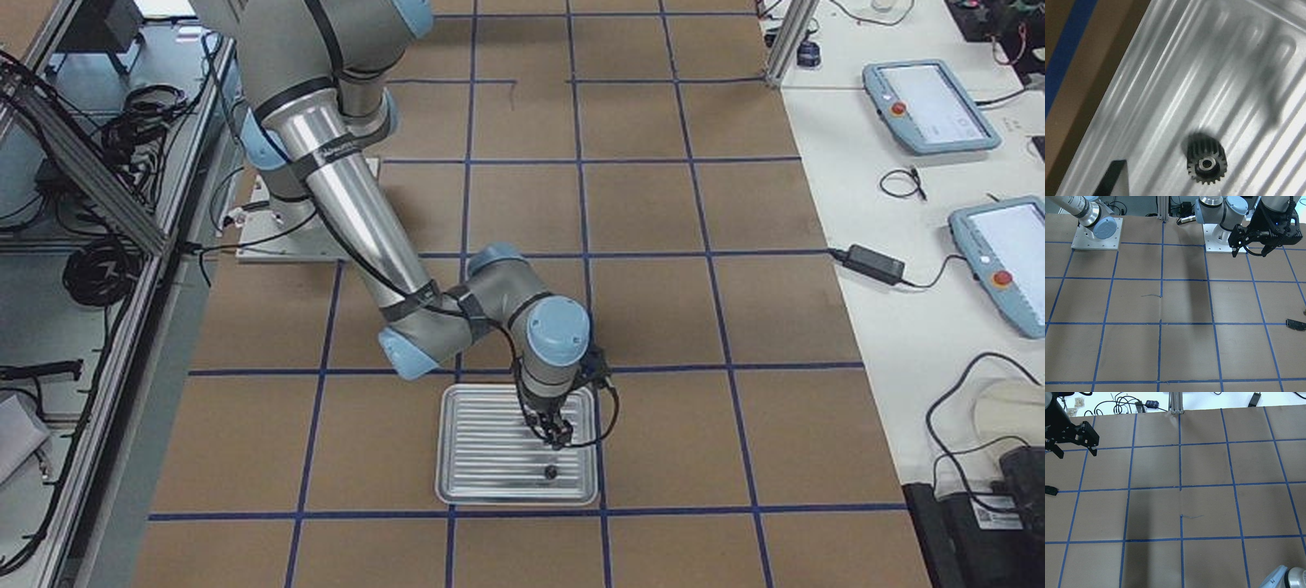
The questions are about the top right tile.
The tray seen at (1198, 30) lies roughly 72 millimeters from the fingertips.
